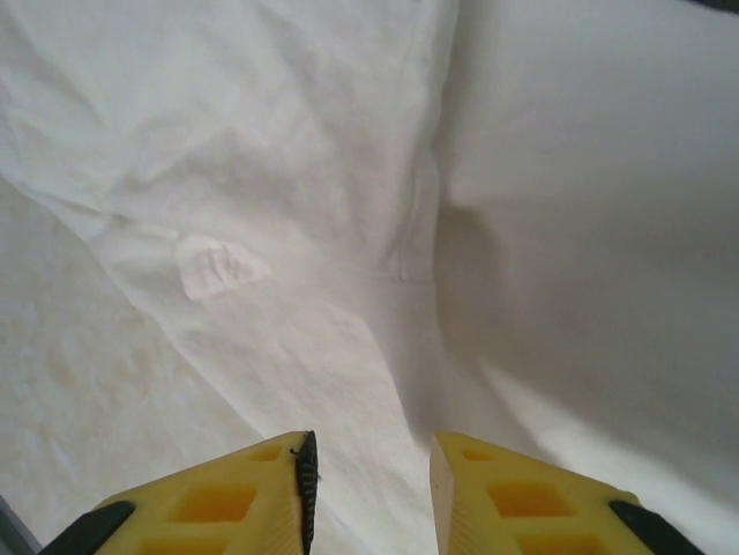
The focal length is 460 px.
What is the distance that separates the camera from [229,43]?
6.20 inches

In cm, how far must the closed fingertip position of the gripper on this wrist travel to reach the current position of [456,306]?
6.1

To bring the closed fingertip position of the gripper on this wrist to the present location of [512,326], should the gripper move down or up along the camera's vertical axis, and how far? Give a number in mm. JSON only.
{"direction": "up", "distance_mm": 22}

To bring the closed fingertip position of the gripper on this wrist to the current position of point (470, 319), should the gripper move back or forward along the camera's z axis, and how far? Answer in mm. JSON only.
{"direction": "forward", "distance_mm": 45}

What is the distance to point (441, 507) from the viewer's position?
81mm

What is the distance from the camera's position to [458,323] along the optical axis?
14.0 cm

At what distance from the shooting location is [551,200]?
12.8 cm

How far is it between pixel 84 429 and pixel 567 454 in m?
0.225

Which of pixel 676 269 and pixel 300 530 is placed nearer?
pixel 300 530

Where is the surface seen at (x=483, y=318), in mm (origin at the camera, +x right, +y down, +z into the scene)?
(34, 11, 137)

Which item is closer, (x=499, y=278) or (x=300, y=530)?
(x=300, y=530)

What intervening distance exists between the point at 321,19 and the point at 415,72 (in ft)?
0.121

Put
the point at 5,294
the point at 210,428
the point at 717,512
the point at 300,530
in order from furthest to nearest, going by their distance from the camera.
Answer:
the point at 5,294 > the point at 210,428 > the point at 717,512 > the point at 300,530

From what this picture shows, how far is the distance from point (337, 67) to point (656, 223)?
102 millimetres

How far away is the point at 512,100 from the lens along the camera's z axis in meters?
0.132

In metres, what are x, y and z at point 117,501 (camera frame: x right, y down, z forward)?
(-0.037, 0.032, 0.065)

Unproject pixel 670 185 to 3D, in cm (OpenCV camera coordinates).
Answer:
(7.7, -2.5, 11.5)

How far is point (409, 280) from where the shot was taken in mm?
141

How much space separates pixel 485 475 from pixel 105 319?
20.7cm

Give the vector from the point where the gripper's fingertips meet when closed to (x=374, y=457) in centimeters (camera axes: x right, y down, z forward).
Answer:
(0.1, 2.4, 6.2)

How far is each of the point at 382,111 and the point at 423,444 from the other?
0.342 ft

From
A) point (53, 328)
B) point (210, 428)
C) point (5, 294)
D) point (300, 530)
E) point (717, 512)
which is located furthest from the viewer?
point (5, 294)

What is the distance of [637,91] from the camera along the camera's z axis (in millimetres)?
118

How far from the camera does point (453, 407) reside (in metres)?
0.142

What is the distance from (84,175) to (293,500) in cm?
19.6

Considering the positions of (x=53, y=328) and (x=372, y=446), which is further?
(x=53, y=328)

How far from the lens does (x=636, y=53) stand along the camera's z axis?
0.386 feet
